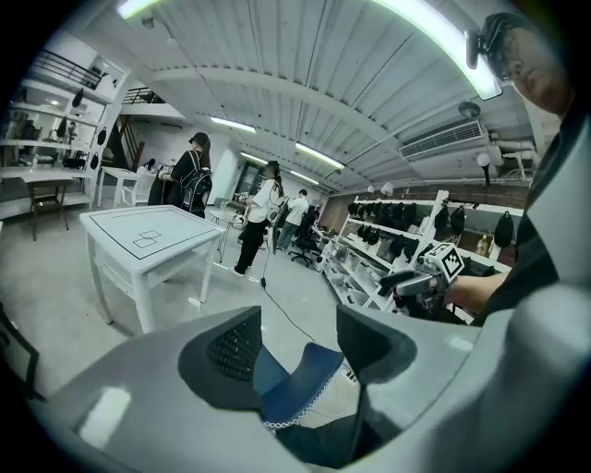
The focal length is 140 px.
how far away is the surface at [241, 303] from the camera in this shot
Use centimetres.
Somewhere near 139.1 centimetres.

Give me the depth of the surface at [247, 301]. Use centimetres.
Roughly 145.6 centimetres.

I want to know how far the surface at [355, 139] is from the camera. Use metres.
About 2.272 metres.

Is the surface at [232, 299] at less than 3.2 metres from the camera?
yes

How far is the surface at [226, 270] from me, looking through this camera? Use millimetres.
Its depth is about 1845 millimetres.

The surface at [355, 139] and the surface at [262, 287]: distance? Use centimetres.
Straight line: 308.8 centimetres.

